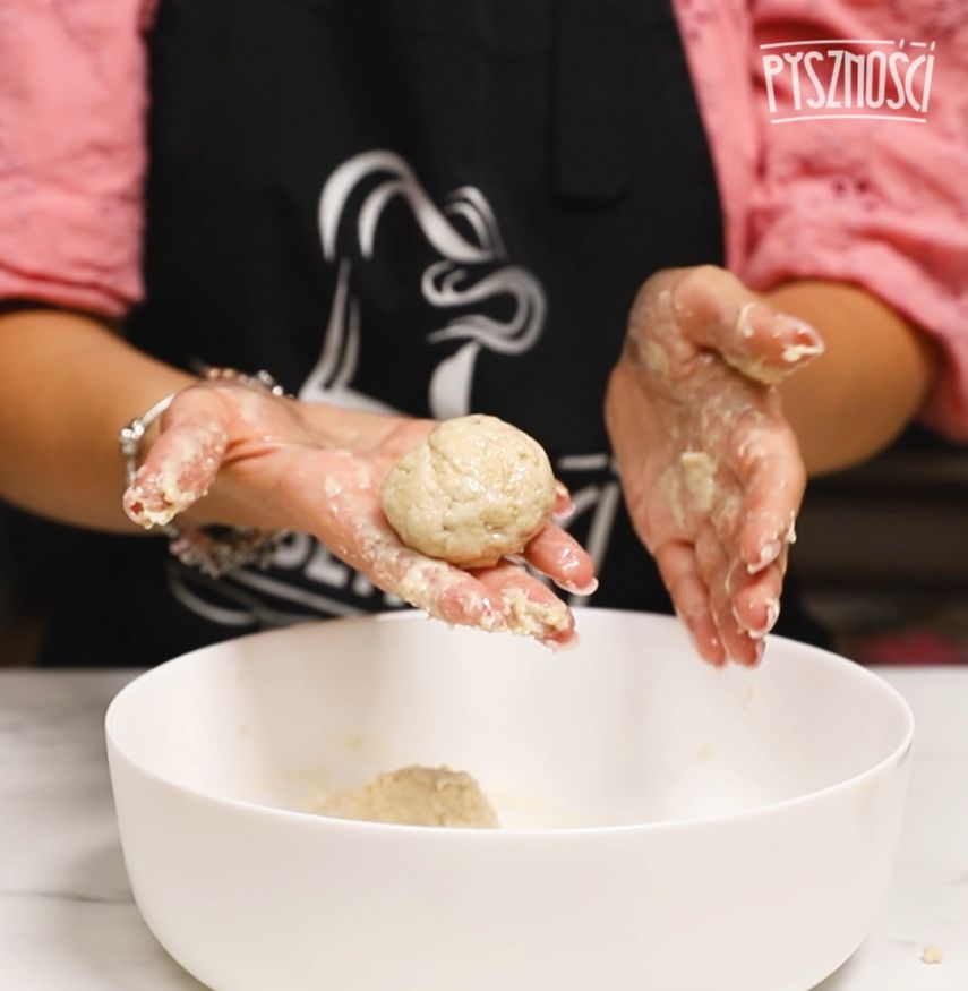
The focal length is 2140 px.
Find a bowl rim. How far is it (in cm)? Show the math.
Location: (516, 833)
Endpoints: (109, 748), (907, 753)
Apparent size = sqrt((907 - 109)^2 + (753 - 748)^2) = 798 px
True size ≈ 26.0 cm
Distance from the camera = focal length * true size / apparent size = 2140 * 26.0 / 798 = 69.7 cm
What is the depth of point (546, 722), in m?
0.92
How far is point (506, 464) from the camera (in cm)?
85.8
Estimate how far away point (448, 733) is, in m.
0.92
